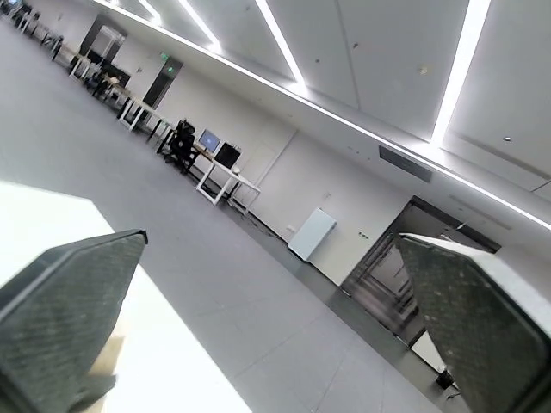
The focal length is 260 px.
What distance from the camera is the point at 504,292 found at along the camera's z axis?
54 mm

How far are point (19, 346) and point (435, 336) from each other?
10.0 centimetres

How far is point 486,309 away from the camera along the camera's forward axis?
5.8cm

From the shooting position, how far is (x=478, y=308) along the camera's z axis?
6.0 centimetres

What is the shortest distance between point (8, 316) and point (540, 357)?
3.82 inches

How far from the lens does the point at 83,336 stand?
6.8cm

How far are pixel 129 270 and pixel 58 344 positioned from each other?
0.032 metres

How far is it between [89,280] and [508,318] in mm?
97

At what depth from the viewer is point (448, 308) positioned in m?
0.070

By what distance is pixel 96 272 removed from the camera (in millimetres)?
71

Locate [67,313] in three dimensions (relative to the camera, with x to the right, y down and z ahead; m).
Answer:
(-0.048, 0.022, 0.061)

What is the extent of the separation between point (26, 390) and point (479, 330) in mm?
98

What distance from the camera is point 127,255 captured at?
0.283ft

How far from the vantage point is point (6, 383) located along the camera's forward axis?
0.153ft

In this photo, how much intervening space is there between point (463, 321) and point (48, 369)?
97 millimetres

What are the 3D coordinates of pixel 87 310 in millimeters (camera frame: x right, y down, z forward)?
(-49, 23, 69)

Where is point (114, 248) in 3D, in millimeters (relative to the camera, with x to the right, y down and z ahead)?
(-48, 8, 78)

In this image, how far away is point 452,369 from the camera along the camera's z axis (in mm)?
70
